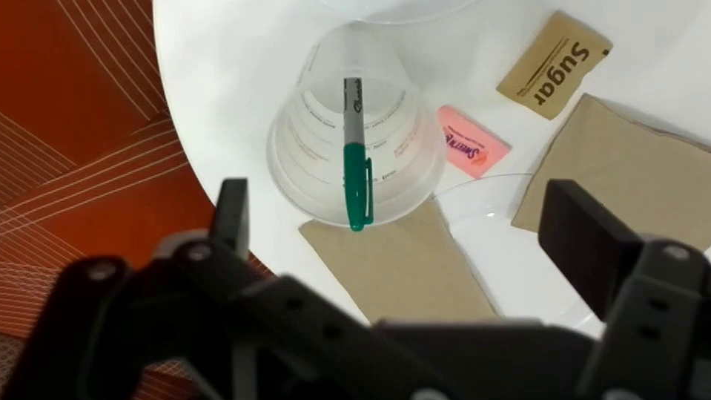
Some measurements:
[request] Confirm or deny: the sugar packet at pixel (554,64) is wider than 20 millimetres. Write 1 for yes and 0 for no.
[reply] 1
